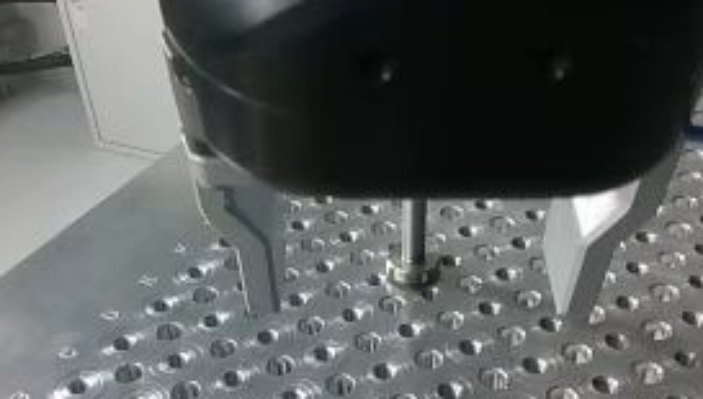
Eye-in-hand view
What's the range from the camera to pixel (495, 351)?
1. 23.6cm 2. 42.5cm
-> 1.
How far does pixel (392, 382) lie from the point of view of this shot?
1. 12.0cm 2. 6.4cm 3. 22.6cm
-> 3.
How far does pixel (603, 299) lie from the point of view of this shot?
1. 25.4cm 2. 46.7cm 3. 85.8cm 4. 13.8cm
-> 1.
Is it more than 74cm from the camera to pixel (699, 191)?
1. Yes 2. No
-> 2.
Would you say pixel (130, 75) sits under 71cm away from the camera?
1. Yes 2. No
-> 2.
